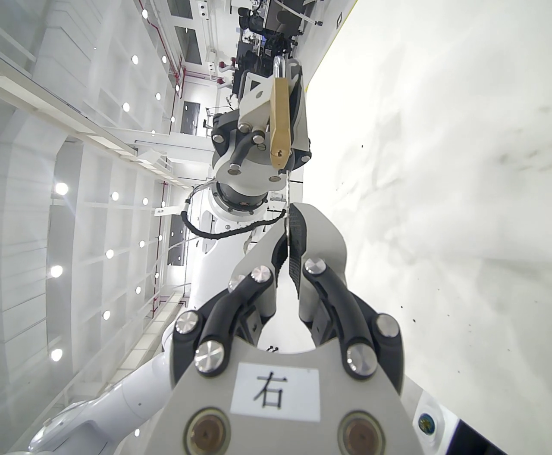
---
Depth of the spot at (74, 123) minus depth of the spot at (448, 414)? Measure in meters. 2.45
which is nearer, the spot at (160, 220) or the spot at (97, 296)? spot at (97, 296)
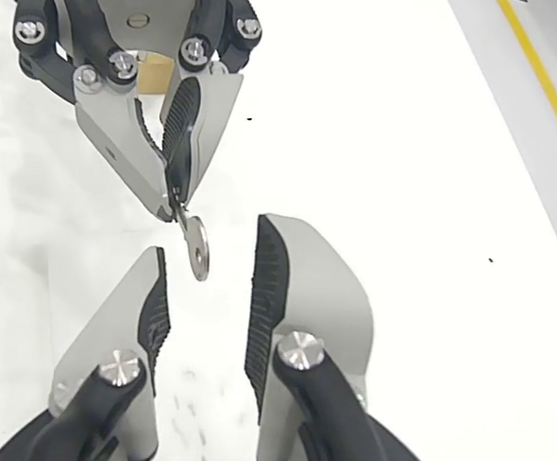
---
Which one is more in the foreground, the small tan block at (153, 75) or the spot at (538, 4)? small tan block at (153, 75)
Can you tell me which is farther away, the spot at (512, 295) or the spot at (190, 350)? spot at (512, 295)
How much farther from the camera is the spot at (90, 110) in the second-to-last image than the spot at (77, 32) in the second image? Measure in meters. 3.22
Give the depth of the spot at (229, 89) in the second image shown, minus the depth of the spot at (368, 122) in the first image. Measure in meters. -0.16
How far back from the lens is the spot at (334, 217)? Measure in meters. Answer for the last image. 0.36
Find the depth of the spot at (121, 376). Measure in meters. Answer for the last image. 0.08
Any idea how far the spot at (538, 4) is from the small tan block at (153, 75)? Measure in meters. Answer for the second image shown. 2.84
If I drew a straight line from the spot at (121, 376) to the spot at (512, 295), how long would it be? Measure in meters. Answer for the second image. 0.39
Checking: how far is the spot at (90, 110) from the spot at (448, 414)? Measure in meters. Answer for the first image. 5.45
